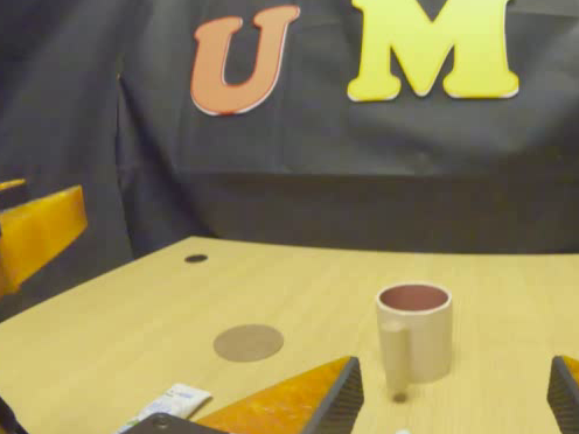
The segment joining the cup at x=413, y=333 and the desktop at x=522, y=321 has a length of 8 inches.
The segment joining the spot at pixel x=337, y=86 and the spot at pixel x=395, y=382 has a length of 26 inches.
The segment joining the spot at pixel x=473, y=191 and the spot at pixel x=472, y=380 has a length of 18 inches.
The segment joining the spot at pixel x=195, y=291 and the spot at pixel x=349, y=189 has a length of 15 inches.
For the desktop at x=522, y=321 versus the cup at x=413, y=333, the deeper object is the desktop.
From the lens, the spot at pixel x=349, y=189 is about 30 inches away.
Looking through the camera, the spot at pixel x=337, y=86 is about 30 inches away.
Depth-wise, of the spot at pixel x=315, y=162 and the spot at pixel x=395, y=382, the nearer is the spot at pixel x=395, y=382.
